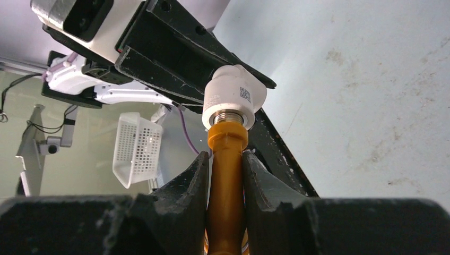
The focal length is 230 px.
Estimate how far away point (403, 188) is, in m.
0.282
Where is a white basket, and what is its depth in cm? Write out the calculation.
Pixel: (139, 133)
Edge pixels: (132, 183), (141, 118)
Size in the image = sqrt((141 - 132)^2 + (183 - 118)^2) = 66 px
Real size: about 22.5 cm
Distance from the camera = focal length * real size / size in the image = 230 * 22.5 / 66 = 78.4 cm
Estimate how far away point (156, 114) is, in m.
0.918
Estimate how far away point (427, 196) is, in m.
0.263
